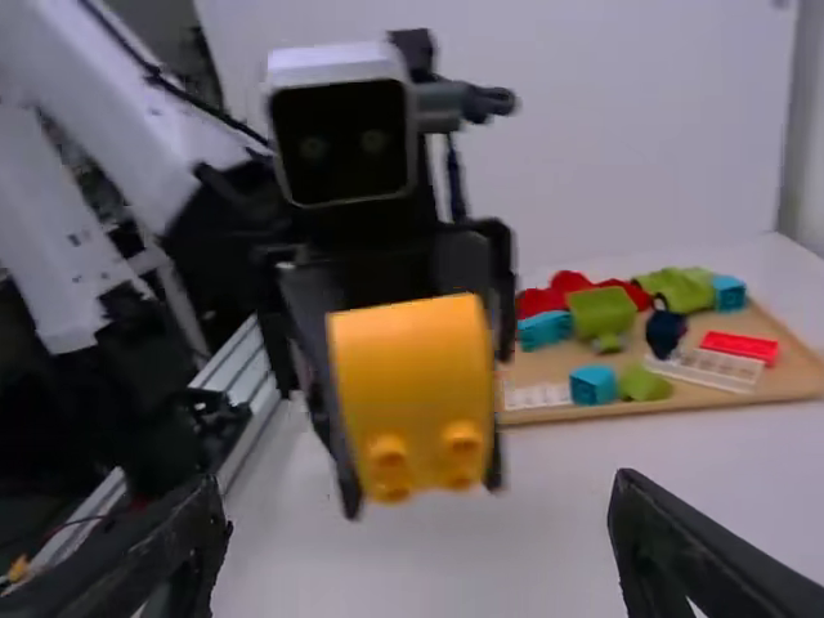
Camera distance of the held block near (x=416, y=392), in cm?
10.2

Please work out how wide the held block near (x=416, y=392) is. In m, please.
0.032

